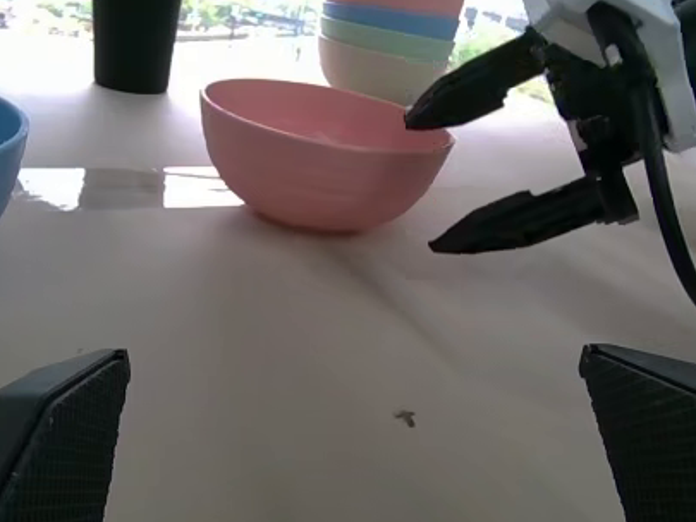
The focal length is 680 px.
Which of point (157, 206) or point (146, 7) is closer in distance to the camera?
point (157, 206)

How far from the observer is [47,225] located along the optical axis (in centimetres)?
28.7

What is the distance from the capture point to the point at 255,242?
31.6cm

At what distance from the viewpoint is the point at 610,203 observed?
0.894 ft

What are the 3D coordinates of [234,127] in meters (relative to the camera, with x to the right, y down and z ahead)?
(-0.049, -0.057, 0.297)

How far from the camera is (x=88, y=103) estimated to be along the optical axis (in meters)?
0.48

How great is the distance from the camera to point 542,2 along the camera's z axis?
0.23 metres

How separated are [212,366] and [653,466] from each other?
0.15m

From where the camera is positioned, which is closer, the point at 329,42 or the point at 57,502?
the point at 57,502

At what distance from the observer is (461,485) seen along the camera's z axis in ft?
0.62

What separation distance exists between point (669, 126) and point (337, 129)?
192 millimetres

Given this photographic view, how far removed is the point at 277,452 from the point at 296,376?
1.57 inches

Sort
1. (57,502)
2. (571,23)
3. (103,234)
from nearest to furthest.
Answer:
(57,502) → (571,23) → (103,234)

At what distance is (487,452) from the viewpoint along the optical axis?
0.21 meters

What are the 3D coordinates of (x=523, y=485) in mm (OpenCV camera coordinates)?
(50, 64, 195)

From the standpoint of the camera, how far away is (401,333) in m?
0.26

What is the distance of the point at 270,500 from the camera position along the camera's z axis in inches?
6.60

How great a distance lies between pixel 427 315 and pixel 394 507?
118 mm

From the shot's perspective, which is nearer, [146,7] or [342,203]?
[342,203]

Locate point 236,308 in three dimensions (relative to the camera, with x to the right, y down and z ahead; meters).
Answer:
(-0.042, 0.018, 0.255)

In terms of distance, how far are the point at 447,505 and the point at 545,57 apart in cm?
17.9

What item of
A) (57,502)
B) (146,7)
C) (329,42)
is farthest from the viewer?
(329,42)

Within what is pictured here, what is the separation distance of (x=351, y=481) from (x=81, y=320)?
0.11 meters
